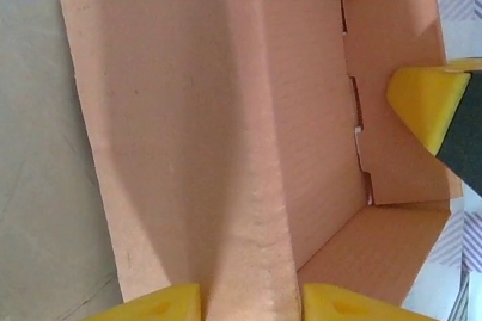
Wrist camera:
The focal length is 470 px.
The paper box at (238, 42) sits 5.2 cm from the gripper's fingertips.
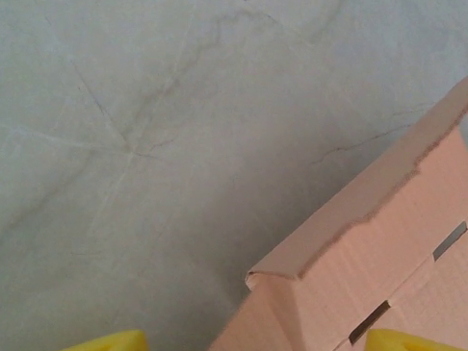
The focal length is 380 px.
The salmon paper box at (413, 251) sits 7.4 cm from the gripper's fingertips.
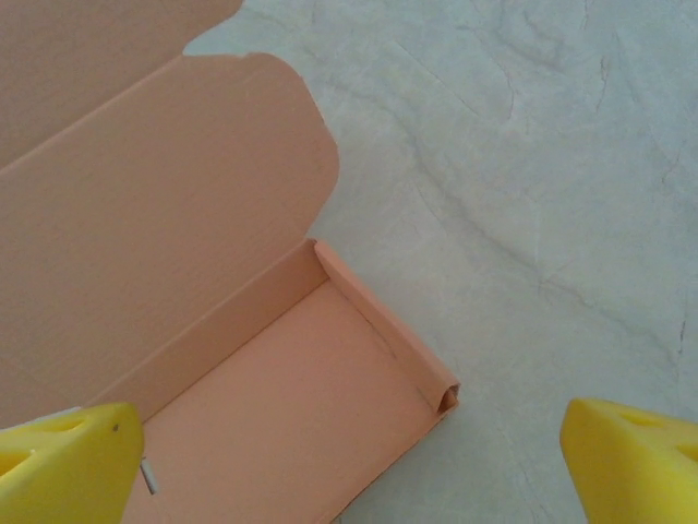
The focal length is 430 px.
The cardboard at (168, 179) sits 13.7 cm from the gripper's fingertips.
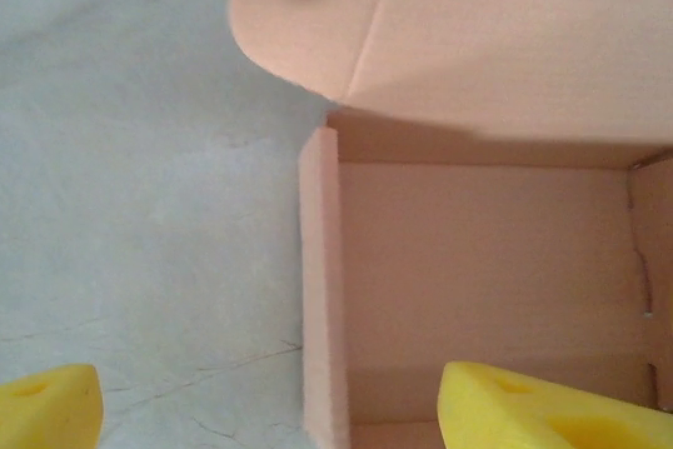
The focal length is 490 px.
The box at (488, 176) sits 15.0 cm from the gripper's fingertips.
